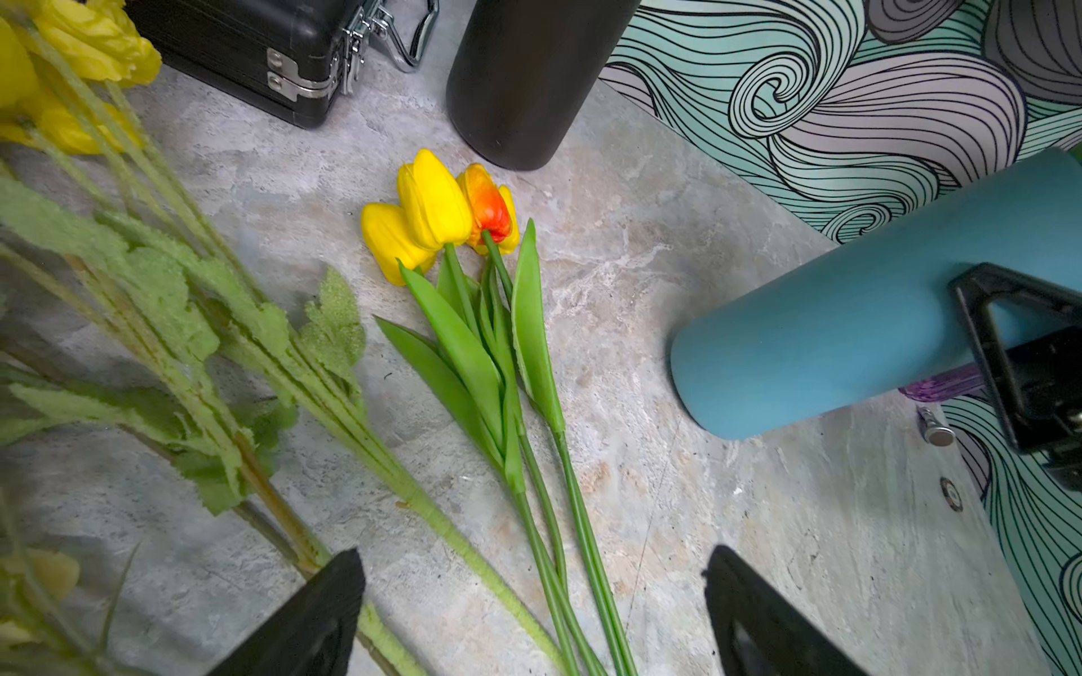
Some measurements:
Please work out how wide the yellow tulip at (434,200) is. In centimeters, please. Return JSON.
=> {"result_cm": 3.1}
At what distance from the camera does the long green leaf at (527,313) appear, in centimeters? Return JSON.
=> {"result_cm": 22.8}
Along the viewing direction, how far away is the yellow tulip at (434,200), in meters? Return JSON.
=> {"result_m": 0.192}
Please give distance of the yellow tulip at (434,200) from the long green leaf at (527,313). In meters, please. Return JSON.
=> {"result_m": 0.078}
